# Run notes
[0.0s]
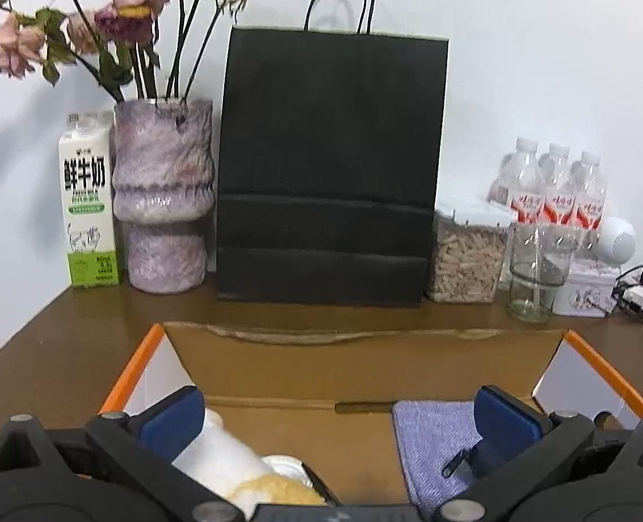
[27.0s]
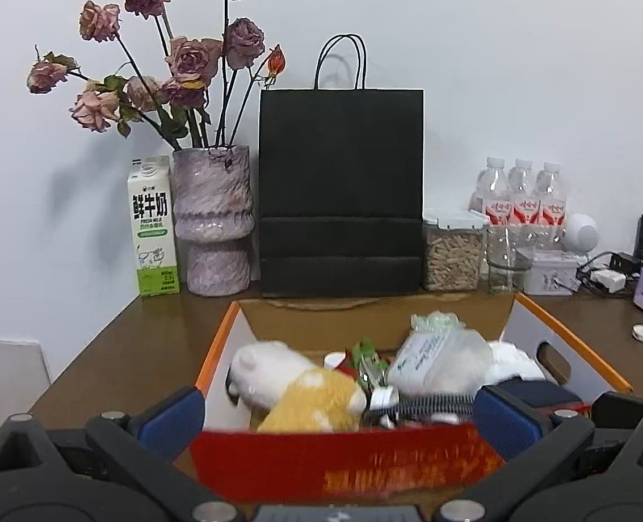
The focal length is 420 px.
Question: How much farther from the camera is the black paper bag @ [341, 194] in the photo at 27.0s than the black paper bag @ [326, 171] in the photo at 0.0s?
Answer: 17.0 cm

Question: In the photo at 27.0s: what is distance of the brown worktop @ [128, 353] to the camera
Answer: about 49.2 cm

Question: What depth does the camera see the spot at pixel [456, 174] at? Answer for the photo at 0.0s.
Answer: about 59.2 cm

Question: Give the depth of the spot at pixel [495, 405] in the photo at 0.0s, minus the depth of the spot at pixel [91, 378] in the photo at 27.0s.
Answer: -31.1 cm

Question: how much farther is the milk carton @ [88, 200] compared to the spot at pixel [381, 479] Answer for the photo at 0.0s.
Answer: about 24.3 cm

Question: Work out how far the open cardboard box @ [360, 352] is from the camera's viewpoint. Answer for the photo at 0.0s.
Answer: about 30.9 cm

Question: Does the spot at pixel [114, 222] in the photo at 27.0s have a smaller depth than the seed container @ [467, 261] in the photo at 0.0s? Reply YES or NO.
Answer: NO

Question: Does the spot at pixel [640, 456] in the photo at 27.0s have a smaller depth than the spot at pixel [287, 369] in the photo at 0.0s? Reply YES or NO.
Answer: YES

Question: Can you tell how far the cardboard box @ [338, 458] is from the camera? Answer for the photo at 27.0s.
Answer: about 24.7 cm

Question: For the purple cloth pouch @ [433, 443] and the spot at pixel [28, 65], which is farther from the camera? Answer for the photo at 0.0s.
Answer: the spot at pixel [28, 65]

